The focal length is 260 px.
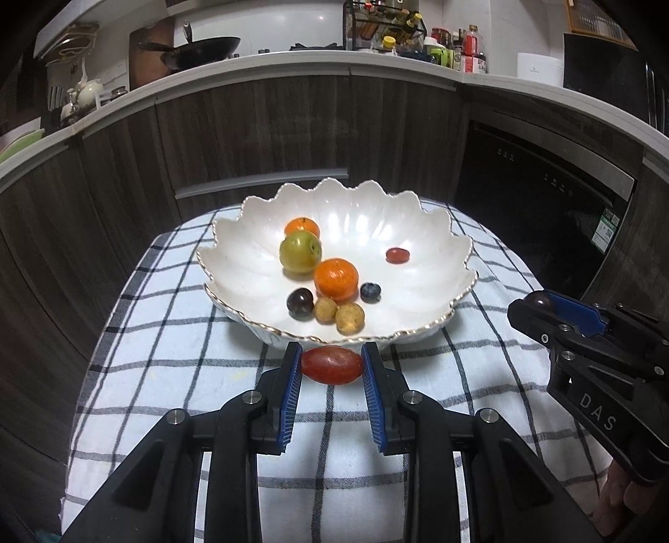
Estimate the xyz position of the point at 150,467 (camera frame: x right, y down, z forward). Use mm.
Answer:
(-48, 48, 42)

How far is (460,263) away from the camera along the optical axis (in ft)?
0.77

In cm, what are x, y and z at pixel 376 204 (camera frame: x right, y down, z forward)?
(6.4, -11.5, 34.9)

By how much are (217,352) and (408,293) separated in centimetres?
20.5

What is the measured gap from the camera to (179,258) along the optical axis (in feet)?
1.07

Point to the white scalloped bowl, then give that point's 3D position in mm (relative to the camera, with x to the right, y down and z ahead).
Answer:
[439, 234], at (130, -60, 285)

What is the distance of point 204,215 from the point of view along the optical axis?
42.4cm

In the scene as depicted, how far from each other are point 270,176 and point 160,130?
404 mm

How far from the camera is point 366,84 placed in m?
0.57

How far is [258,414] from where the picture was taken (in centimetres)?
7.1

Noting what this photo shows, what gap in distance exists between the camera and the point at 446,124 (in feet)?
2.20

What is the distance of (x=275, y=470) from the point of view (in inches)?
5.69

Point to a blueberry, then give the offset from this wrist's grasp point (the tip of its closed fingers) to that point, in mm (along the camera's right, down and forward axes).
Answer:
(370, 291), offset (40, -28, 126)

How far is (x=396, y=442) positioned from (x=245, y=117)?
79.6cm

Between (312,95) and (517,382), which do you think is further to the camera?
(312,95)

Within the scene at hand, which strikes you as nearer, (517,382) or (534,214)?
(517,382)

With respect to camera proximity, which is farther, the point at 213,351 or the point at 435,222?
the point at 435,222

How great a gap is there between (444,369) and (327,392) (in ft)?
0.35

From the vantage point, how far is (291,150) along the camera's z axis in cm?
69.3

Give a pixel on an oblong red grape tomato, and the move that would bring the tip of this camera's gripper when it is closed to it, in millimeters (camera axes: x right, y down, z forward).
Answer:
(333, 364), offset (1, 1, -20)
